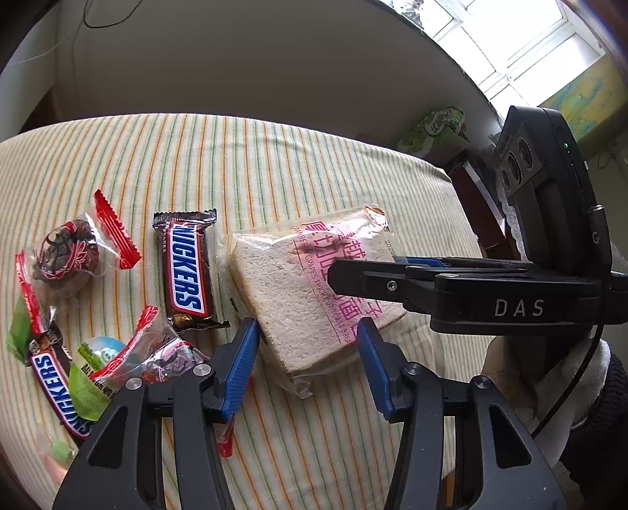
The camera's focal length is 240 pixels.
> Camera-to-point at (232, 376) range?
1: 122 millimetres 2: 74 millimetres
2
> Camera-to-point at (290, 267) range?
1: 194 millimetres 2: 76 millimetres 3: 122 millimetres
3
> Camera-to-point at (293, 247) range?
1: 592 millimetres 2: 273 millimetres 3: 126 millimetres
3
> Camera-to-point at (311, 158) range?
1: 207 millimetres 2: 135 millimetres 3: 317 millimetres 4: 487 millimetres
1
> Camera-to-point at (432, 90) range?
1: 528 millimetres 2: 1032 millimetres 3: 270 millimetres
1
> Camera-to-point at (480, 188) range?
1: 338 millimetres 2: 650 millimetres
2
> The point at (480, 188) and the point at (432, 90): distance?
1: 368 millimetres 2: 246 millimetres
1
> The point at (200, 379) — depth?
1: 106 millimetres 2: 68 millimetres
2
